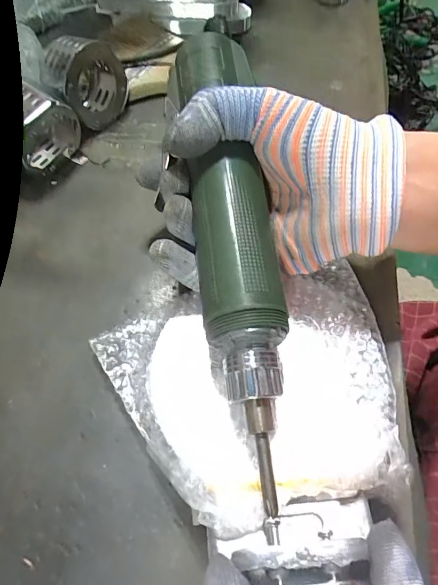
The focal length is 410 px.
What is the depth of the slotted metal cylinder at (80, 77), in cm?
31.8
